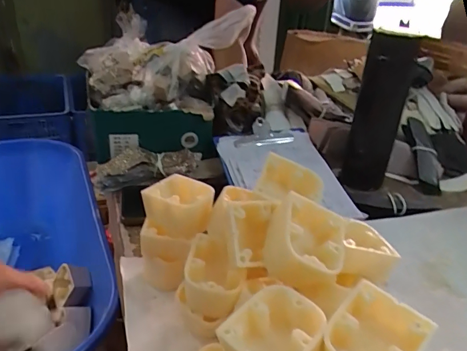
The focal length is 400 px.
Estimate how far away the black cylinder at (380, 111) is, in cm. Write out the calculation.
Edge pixels: (397, 35), (361, 190)
True size ≈ 22.2 cm
Size in pixels = √((397 − 361)² + (190 − 35)²) = 159 px
Distance from the camera = focal length × true size ÷ size in pixels = 400 × 22.2 ÷ 159 = 55.8 cm
